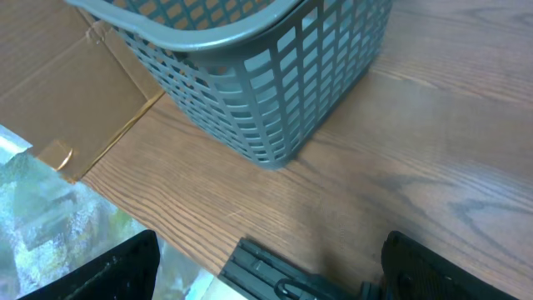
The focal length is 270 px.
### how much sideways and how much vertical for the gripper to target the basket at 256,62
Answer in cm. Roughly is fine.
left: 1; up: 4

### How far to go forward till I'm level with the basket at 256,62, in cm? Roughly is fine.
17

